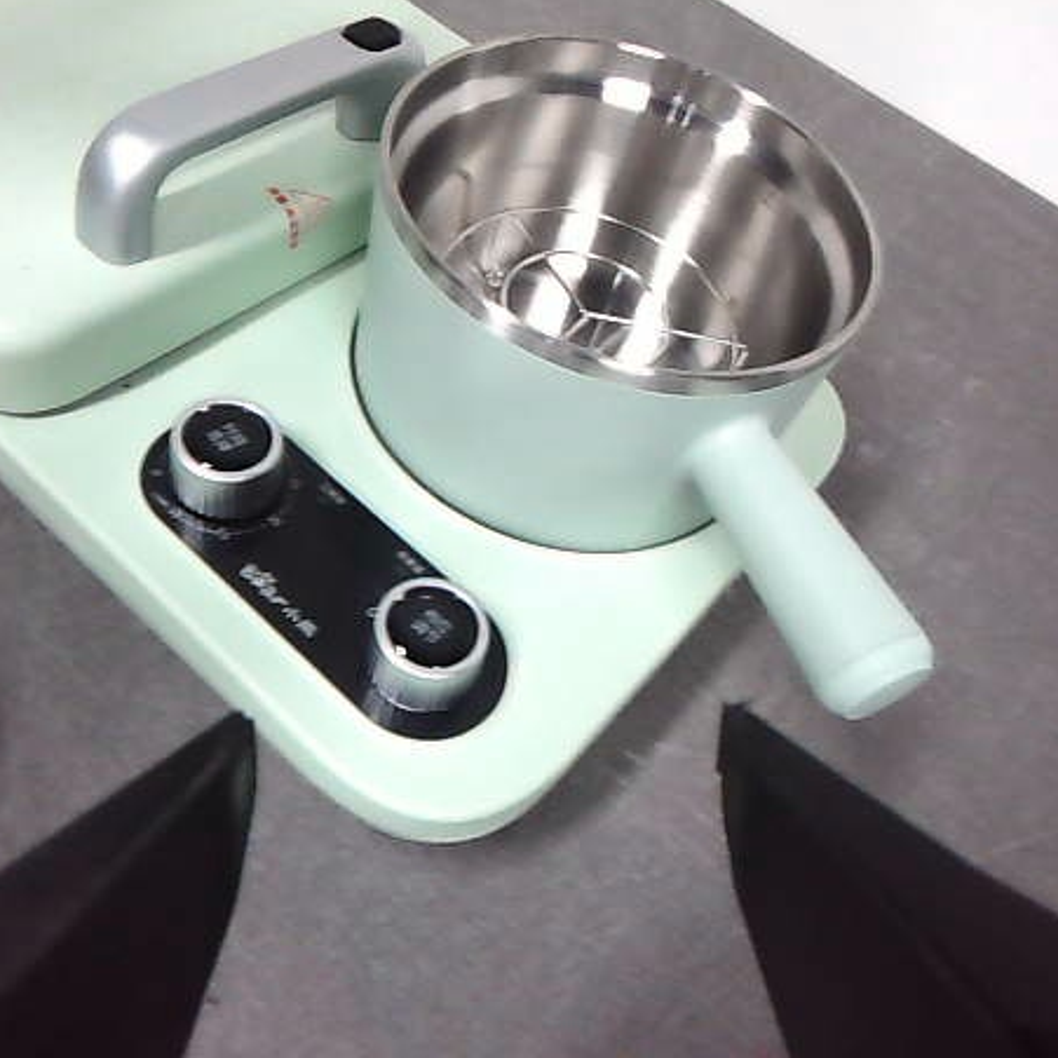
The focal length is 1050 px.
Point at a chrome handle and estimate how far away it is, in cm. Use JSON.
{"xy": [360, 62], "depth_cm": 35.8}
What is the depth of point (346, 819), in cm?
33.4
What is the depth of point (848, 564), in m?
0.280
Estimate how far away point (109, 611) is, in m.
0.359
